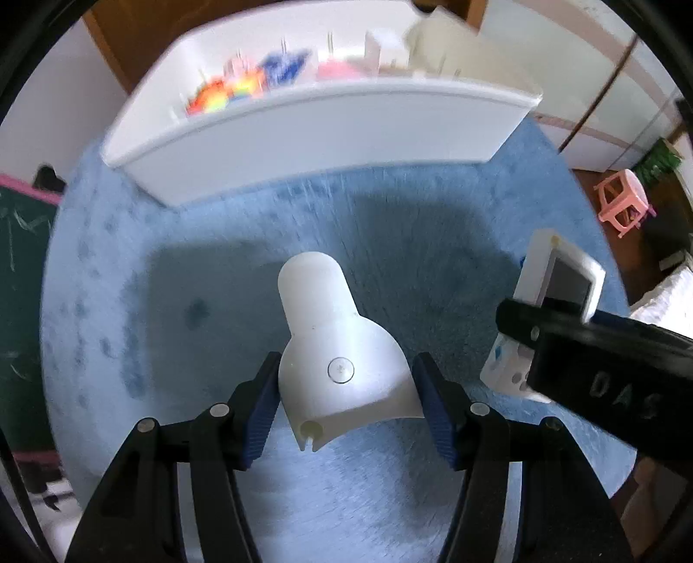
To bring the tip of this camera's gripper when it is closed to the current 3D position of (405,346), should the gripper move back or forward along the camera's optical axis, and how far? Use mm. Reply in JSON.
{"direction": "forward", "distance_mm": 23}

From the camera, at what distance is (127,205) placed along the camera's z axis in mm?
187

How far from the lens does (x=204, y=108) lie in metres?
0.14

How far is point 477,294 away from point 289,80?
0.760 ft

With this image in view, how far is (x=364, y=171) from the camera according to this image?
7.29 inches

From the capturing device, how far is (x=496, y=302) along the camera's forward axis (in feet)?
0.52

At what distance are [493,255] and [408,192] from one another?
0.08m

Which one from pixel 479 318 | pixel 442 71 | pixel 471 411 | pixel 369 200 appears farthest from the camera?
pixel 442 71

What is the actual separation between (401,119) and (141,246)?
221 mm

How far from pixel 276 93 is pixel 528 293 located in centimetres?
17.2

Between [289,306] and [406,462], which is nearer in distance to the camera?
[289,306]

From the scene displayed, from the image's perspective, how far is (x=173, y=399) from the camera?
0.478ft

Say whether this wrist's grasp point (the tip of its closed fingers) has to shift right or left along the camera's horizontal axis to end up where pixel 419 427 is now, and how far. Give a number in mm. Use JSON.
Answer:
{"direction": "right", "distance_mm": 44}

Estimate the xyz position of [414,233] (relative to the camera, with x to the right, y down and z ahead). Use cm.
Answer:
(4.5, -3.8, 17.2)

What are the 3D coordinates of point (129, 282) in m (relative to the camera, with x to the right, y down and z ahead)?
(-0.182, -0.006, 0.167)

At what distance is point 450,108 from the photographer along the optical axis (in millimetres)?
123

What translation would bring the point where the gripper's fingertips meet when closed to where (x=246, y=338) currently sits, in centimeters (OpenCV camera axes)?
(-6.3, -0.4, 2.6)

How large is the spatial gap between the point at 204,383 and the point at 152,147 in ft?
0.49

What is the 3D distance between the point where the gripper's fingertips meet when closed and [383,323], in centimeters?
3.8

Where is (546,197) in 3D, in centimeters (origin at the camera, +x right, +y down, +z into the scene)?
(17.9, -8.3, 18.0)

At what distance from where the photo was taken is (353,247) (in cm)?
17.0

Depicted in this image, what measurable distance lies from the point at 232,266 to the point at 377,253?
3.83 inches

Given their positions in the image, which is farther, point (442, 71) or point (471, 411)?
point (442, 71)

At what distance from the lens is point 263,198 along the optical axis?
181 millimetres

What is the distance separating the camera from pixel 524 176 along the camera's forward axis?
0.609 feet

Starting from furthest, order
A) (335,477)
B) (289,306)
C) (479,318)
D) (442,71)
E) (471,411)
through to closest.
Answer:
(442,71) > (479,318) > (335,477) > (289,306) > (471,411)

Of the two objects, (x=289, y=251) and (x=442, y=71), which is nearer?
(x=289, y=251)
